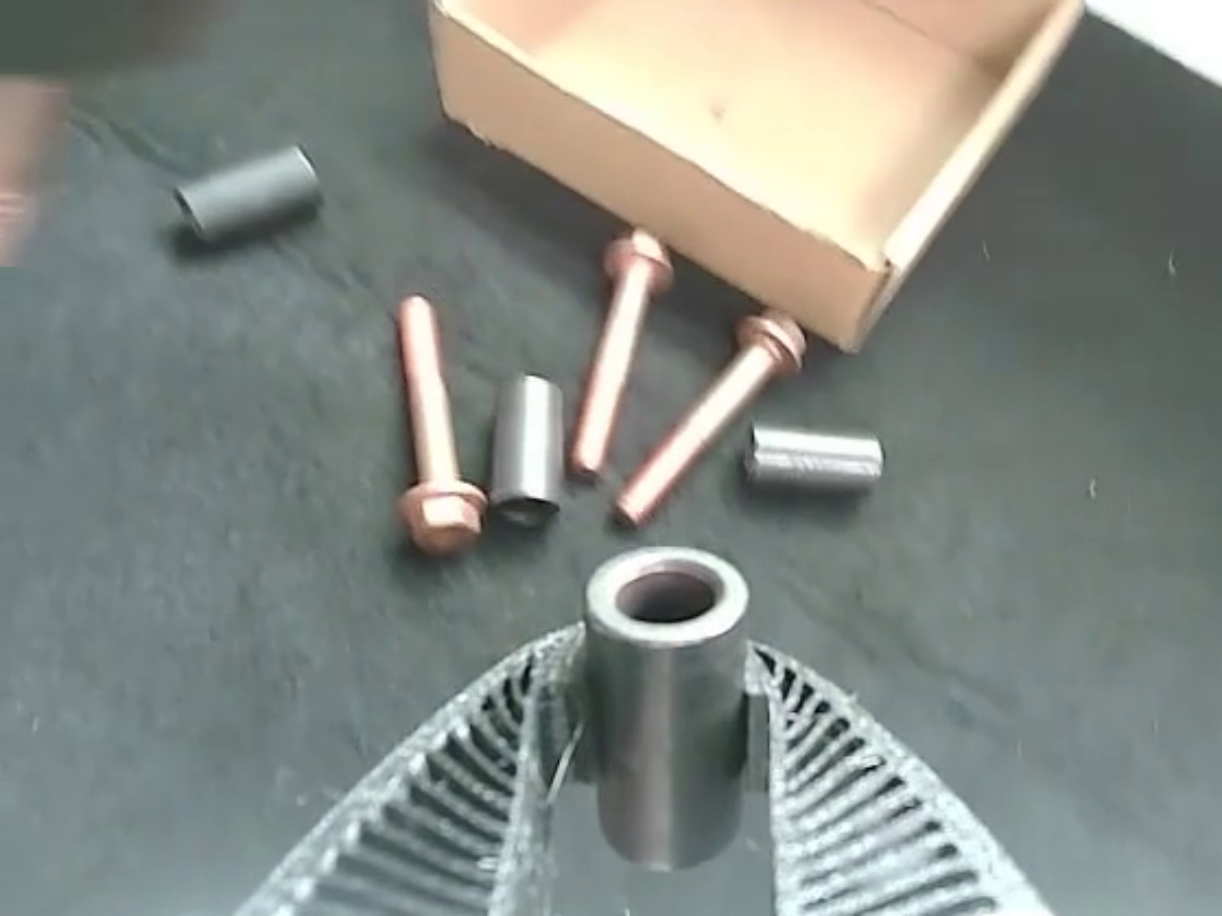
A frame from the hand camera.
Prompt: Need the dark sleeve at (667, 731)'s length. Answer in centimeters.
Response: 4.2

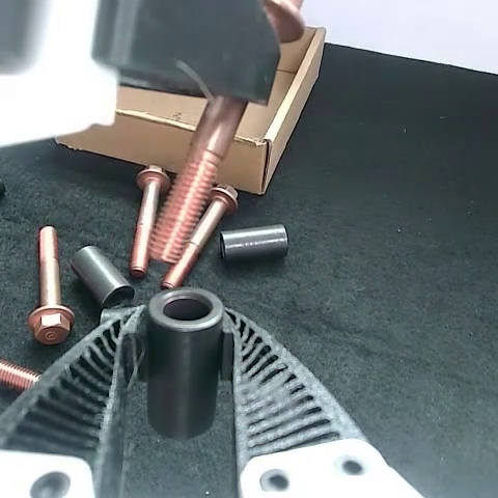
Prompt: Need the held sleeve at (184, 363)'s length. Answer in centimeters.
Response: 4.2

